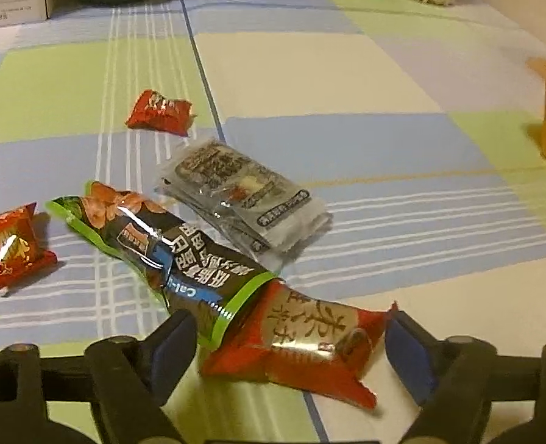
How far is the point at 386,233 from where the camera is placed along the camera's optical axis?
0.230 meters

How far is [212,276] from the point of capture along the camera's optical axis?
7.20 inches

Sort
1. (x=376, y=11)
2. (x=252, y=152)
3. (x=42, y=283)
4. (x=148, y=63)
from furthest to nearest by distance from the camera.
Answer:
(x=376, y=11) > (x=148, y=63) > (x=252, y=152) > (x=42, y=283)

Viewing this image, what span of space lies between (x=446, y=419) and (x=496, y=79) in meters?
0.408

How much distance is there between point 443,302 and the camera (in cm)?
20.2

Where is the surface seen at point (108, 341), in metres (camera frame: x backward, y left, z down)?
(-0.100, 0.039, 0.028)

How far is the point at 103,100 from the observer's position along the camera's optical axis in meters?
0.295

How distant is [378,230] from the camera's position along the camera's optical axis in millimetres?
232

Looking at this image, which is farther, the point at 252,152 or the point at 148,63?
the point at 148,63

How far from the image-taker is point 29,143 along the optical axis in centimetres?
25.4

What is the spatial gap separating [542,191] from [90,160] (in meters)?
0.292

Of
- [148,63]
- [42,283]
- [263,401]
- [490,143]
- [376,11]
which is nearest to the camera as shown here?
[263,401]

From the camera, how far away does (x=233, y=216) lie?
207 mm

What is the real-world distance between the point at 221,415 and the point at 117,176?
0.145m

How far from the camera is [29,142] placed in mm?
255

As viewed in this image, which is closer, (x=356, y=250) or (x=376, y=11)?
(x=356, y=250)

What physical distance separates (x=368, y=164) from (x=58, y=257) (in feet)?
0.600

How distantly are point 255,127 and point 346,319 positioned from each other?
0.546 feet

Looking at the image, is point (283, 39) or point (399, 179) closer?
point (399, 179)

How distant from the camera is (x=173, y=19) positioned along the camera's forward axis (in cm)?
40.6

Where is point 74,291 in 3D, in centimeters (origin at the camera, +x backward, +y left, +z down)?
(-18.7, 8.8, 3.1)

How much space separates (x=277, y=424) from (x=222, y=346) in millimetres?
36

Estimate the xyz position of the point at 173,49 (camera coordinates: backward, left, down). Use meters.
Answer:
(-0.361, 0.085, -0.145)
